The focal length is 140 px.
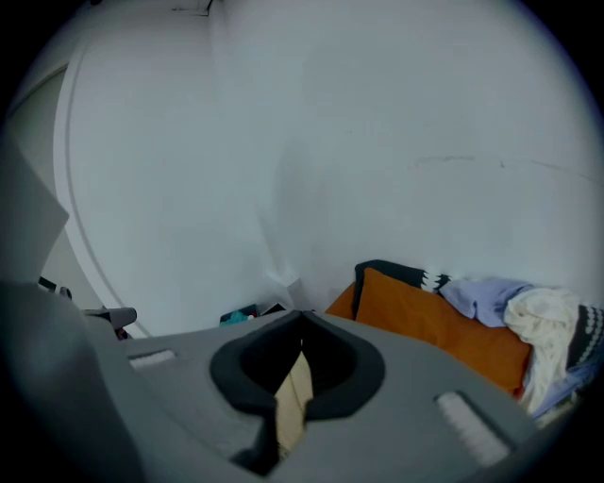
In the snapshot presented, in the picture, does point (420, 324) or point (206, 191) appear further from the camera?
point (206, 191)

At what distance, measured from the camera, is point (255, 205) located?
853mm

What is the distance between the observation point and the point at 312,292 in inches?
33.06

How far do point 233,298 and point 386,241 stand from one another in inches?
36.06

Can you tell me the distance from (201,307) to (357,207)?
966mm

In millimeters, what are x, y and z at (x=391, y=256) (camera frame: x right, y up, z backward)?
(255, -42, -385)

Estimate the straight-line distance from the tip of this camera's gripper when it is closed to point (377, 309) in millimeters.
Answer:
237

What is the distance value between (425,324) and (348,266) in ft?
1.143

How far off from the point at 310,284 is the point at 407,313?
62.9cm

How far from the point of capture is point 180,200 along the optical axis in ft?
1.868

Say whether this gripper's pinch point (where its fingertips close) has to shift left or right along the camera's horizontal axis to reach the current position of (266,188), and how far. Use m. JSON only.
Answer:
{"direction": "left", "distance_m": 0.192}

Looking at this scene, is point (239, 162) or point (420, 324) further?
point (239, 162)

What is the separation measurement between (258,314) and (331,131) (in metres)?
0.949

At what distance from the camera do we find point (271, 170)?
0.605 metres

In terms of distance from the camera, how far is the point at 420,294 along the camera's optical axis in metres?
0.242

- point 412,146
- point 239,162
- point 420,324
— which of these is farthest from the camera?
point 239,162

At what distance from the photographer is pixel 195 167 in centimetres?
58.6

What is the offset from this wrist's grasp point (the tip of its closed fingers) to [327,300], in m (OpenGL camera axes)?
(0.129, -0.276, -0.657)

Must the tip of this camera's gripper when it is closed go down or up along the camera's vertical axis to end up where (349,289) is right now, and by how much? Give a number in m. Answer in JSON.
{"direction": "down", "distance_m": 0.122}

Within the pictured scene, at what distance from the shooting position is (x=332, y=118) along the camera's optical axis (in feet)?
1.054

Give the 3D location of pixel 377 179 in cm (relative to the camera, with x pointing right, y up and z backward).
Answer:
(18.6, 16.0, -32.5)

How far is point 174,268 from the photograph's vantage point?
58.7cm

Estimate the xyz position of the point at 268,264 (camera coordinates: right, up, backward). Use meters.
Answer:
(-0.252, -0.155, -0.951)

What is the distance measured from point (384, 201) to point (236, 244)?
79.5cm

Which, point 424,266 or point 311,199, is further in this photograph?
point 311,199

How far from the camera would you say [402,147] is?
0.249 metres

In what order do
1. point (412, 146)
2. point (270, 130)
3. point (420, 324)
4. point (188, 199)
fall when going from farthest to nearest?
point (188, 199)
point (270, 130)
point (412, 146)
point (420, 324)
